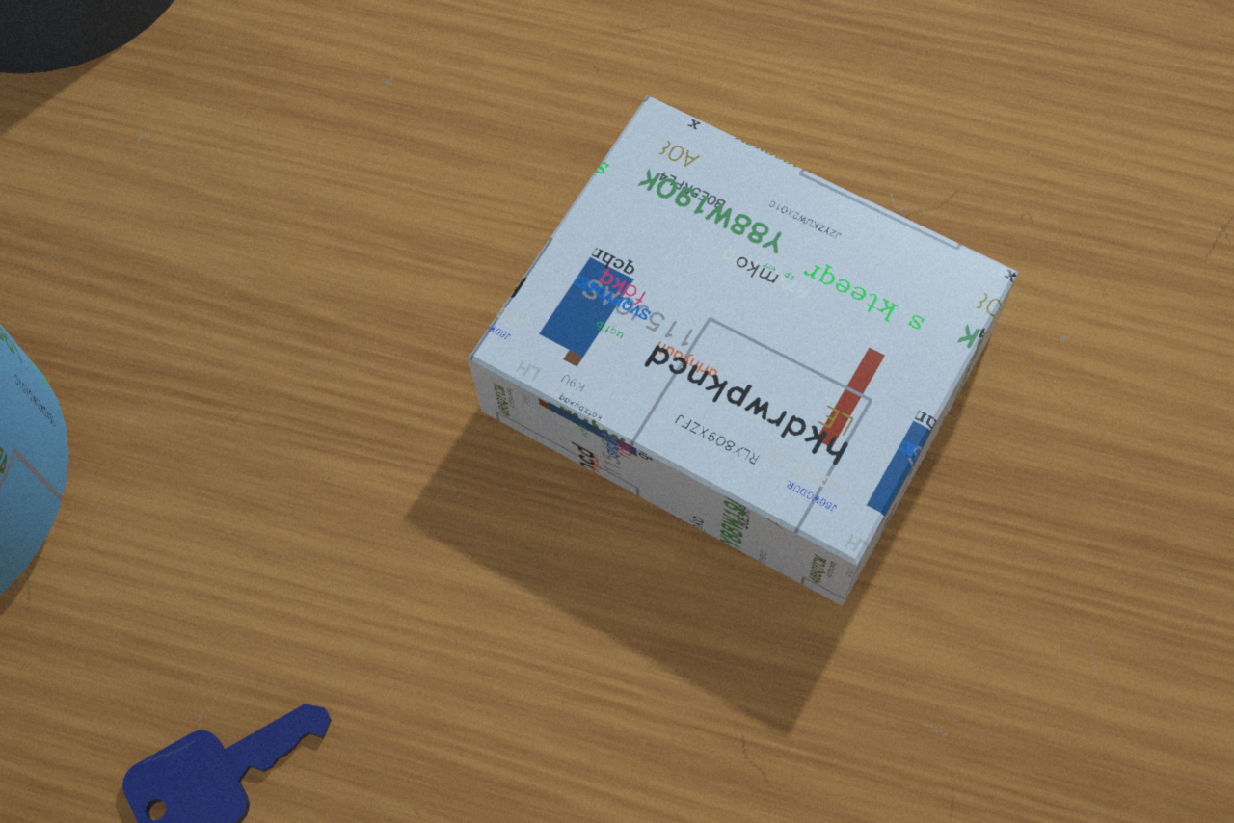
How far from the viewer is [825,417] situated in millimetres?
309

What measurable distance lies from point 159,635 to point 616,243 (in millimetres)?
121

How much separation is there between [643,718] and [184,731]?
9.0cm

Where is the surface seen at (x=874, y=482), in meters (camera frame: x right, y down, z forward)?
(0.048, 0.013, 0.303)

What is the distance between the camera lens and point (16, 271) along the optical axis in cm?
35.8

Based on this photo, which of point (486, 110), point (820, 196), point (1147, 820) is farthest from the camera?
point (486, 110)

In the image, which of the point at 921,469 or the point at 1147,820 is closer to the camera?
the point at 1147,820

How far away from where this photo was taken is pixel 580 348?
0.316m

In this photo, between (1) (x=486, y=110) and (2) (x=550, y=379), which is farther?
(1) (x=486, y=110)

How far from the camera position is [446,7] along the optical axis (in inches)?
15.07

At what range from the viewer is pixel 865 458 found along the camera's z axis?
0.305m

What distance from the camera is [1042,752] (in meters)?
0.310

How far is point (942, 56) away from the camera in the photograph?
374mm

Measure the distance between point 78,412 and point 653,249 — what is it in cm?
12.8

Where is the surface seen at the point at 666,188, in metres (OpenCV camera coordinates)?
(0.010, -0.046, 0.330)

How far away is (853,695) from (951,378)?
0.065m

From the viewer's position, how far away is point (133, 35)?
0.381 m
